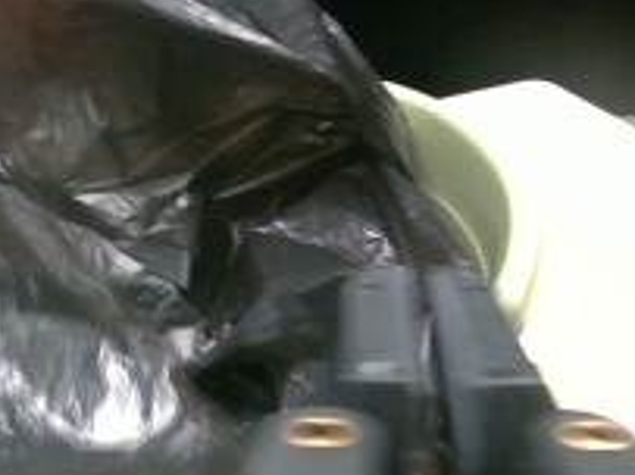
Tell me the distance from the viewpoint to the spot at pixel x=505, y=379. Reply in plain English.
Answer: In camera coordinates, the spot at pixel x=505, y=379 has a depth of 7.7cm.
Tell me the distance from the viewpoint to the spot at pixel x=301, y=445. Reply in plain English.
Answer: In camera coordinates, the spot at pixel x=301, y=445 has a depth of 6.9cm.
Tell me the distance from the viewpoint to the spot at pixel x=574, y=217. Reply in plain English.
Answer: In camera coordinates, the spot at pixel x=574, y=217 has a depth of 52.0cm.
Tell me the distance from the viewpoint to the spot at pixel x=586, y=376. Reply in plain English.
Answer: In camera coordinates, the spot at pixel x=586, y=376 has a depth of 38.4cm.
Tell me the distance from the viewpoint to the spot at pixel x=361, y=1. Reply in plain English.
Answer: In camera coordinates, the spot at pixel x=361, y=1 has a depth of 128.2cm.
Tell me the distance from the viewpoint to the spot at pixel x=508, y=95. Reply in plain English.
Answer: In camera coordinates, the spot at pixel x=508, y=95 has a depth of 72.7cm.
